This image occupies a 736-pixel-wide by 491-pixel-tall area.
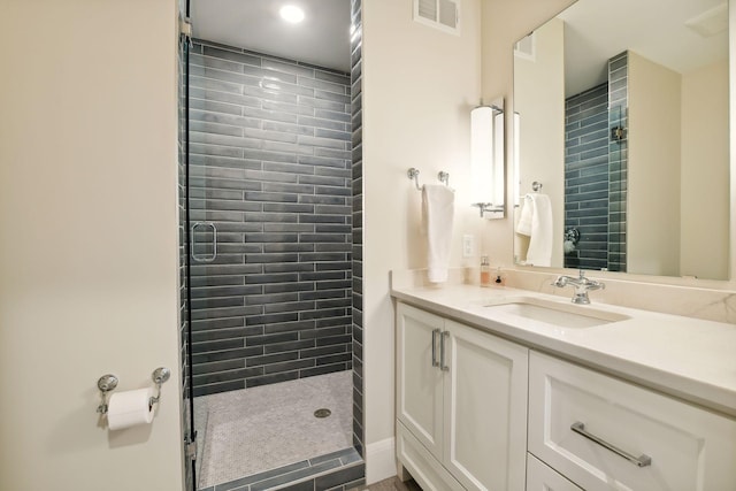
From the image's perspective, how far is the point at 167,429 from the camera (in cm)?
114

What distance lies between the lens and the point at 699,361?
65cm

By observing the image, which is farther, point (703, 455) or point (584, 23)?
point (584, 23)

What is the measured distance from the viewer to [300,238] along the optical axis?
2537mm

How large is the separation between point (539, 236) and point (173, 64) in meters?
1.75

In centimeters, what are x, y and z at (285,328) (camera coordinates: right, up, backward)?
(-67, -67, -249)

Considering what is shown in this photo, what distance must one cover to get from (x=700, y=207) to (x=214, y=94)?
2.75 meters

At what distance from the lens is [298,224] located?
2.53 meters

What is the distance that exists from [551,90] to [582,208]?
613mm

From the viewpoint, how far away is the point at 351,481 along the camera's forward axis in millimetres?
1470

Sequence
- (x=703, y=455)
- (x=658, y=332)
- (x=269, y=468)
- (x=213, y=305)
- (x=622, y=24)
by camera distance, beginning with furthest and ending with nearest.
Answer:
(x=213, y=305) → (x=269, y=468) → (x=622, y=24) → (x=658, y=332) → (x=703, y=455)

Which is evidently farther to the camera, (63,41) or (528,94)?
(528,94)

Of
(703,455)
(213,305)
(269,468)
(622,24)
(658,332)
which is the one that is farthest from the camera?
(213,305)

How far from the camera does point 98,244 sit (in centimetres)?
106

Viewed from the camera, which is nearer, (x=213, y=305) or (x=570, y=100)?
(x=570, y=100)

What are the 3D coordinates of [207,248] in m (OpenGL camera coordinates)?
(-1.10, -0.02, -2.10)

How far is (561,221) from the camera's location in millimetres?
1446

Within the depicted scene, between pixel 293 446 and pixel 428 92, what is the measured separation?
2.05 m

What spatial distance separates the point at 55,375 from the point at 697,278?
218 cm

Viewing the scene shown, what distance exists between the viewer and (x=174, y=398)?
3.76ft

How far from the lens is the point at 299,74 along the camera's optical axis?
2.50 metres

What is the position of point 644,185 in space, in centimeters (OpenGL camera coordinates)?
(105, 23, -116)

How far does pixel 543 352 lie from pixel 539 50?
1499 millimetres
